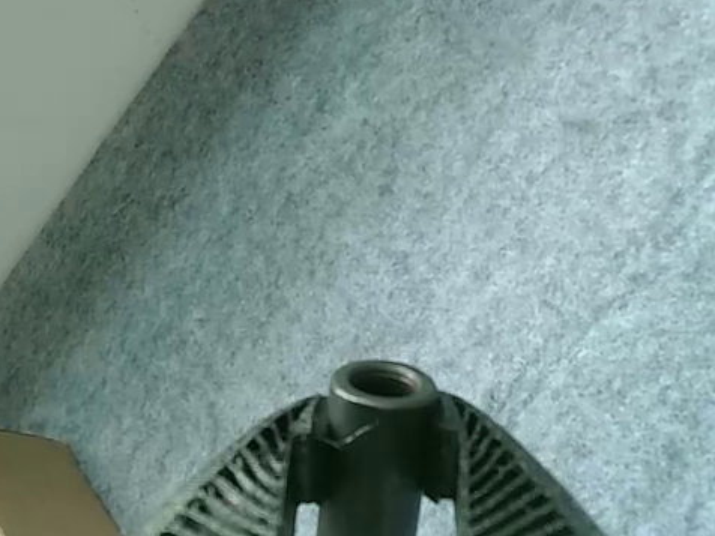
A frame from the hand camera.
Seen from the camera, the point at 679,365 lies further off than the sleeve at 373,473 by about 0.056 m.
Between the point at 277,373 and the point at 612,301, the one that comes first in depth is the point at 612,301.
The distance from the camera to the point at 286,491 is 0.099 m.
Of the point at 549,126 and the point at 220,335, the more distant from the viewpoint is the point at 220,335.
